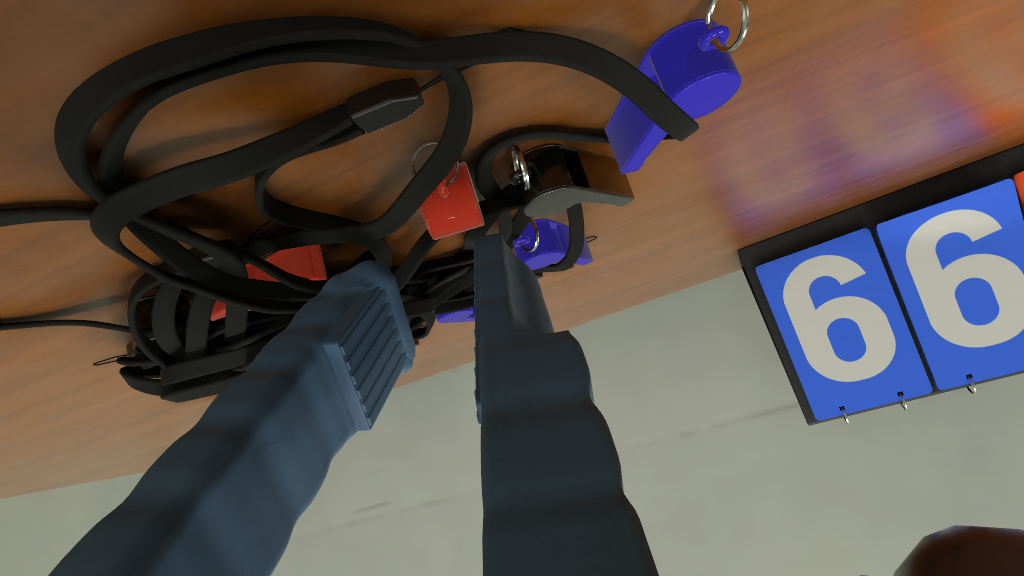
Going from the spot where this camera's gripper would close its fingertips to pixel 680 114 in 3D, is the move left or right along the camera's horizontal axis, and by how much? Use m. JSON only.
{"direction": "right", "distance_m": 0.055}

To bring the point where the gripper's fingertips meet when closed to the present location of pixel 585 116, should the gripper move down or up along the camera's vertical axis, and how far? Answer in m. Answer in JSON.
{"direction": "up", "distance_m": 0.051}

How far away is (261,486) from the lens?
4.53 inches

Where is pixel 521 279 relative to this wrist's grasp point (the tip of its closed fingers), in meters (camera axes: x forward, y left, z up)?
(-0.026, -0.014, 0.001)

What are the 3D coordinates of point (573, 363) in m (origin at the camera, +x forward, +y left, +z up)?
(0.107, -0.012, -0.015)

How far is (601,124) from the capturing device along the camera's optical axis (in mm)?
175

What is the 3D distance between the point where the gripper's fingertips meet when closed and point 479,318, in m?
0.061

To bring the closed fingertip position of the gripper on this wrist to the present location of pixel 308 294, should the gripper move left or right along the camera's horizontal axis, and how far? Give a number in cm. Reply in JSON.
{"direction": "left", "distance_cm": 6.0}

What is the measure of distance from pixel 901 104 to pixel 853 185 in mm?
125

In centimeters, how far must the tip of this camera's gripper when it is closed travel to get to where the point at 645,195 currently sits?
10.3

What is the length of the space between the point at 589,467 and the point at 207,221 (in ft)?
0.456

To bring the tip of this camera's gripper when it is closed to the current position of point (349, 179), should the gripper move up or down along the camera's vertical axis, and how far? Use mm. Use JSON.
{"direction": "up", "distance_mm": 31}

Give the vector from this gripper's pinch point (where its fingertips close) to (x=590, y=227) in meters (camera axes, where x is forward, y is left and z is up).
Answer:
(0.082, -0.051, 0.029)

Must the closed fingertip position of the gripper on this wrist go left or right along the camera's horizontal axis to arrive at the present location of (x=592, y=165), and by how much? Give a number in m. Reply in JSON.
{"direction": "right", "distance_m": 0.039}

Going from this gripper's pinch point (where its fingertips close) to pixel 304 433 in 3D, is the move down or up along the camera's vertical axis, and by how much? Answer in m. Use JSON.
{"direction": "down", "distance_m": 0.037}

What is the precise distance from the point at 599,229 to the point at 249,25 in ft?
0.680

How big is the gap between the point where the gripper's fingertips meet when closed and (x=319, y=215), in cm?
5.9

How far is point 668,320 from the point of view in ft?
2.125

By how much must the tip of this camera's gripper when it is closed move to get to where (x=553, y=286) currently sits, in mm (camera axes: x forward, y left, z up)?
(185, -40, -1)

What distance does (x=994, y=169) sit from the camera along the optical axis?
37.9cm
